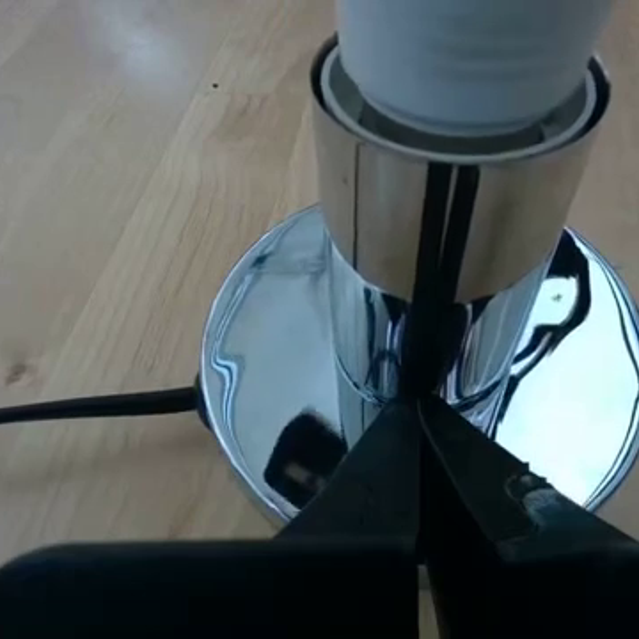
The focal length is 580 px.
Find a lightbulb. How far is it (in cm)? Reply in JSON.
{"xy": [465, 55], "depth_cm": 5.9}
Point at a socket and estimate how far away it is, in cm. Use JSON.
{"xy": [457, 197], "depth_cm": 7.0}
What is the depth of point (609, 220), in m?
0.168
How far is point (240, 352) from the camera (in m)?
0.126
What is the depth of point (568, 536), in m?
0.059
